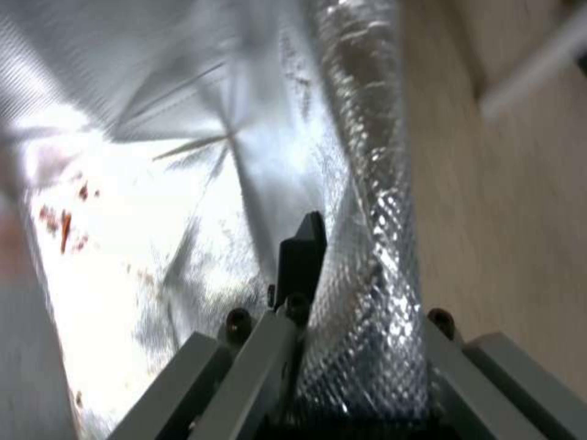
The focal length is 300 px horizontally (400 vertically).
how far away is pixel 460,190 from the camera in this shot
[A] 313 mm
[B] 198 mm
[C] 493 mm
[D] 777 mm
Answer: [C]
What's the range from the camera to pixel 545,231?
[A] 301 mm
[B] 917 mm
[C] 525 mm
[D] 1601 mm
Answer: [C]
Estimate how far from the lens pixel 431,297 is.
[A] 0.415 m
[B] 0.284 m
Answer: [A]
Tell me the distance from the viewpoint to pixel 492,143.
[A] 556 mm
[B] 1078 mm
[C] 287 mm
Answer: [A]
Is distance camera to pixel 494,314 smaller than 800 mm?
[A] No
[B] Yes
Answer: [B]
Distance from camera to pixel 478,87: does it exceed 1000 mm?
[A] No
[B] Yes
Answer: [A]
